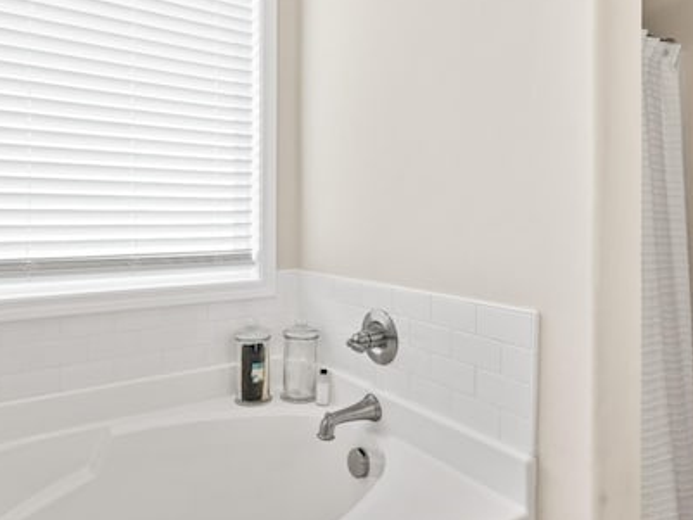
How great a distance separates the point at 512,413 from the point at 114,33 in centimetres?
147

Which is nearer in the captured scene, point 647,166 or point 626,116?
point 626,116

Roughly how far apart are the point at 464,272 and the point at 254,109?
36.6 inches

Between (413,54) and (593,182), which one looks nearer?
(593,182)

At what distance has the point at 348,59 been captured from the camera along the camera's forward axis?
1.67m

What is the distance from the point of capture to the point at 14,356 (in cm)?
140

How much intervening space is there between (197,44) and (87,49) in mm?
344

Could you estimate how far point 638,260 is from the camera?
1199 mm

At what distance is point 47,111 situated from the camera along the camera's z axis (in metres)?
1.42

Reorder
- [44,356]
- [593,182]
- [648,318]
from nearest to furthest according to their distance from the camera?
1. [593,182]
2. [44,356]
3. [648,318]

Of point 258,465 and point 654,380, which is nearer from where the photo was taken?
point 258,465

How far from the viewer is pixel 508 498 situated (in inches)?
48.5

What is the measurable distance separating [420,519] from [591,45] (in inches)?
39.5

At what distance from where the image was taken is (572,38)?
1.10m

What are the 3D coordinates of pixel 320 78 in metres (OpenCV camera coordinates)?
(-0.09, -0.61, 1.80)

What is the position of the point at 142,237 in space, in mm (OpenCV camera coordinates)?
(-619, -70, 1624)

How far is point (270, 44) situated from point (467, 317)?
3.68 feet

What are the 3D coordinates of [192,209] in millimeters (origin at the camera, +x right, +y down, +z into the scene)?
(-496, -164, 1726)

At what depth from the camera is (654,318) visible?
209cm

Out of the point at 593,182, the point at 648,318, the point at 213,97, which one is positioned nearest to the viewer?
the point at 593,182

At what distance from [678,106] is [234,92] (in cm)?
173

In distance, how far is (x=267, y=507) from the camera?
1614 millimetres

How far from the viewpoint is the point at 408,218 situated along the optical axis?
150 centimetres
